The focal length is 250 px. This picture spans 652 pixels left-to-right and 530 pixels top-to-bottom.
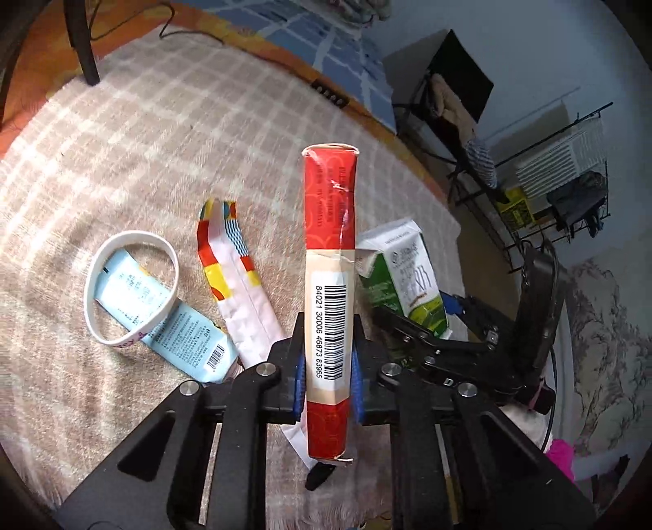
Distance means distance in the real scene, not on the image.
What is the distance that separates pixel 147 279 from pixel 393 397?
0.135m

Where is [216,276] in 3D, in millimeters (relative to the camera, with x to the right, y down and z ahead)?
(-68, 11, 144)

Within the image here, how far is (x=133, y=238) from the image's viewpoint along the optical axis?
115mm

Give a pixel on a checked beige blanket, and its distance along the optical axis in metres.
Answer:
(163, 155), 0.140 metres

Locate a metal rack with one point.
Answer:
(609, 197)

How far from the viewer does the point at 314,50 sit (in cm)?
44.3

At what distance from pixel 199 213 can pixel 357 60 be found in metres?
0.763

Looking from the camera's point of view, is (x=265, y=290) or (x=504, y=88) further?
(x=504, y=88)

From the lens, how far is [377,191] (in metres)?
0.302

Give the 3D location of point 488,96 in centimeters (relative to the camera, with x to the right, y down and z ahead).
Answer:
(105.9, -105.6, 113.2)

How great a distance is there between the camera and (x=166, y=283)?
12.3 centimetres

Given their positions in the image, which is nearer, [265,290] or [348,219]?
[348,219]

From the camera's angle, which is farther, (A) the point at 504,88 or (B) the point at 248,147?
(A) the point at 504,88

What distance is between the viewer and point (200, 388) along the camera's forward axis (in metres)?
0.064

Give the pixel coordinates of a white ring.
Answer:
(131,285)

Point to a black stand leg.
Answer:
(84,49)

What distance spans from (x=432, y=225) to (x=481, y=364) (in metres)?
0.287

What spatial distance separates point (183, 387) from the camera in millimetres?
63

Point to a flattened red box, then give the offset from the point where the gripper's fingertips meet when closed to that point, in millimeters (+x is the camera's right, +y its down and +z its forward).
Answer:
(329, 261), offset (1, -34, -54)

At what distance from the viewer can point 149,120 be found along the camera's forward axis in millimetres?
137

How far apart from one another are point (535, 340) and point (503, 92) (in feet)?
6.527

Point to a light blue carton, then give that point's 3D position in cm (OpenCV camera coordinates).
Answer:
(171, 318), at (-8.5, 3.3, 11.6)

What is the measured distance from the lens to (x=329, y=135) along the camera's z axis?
0.274 metres
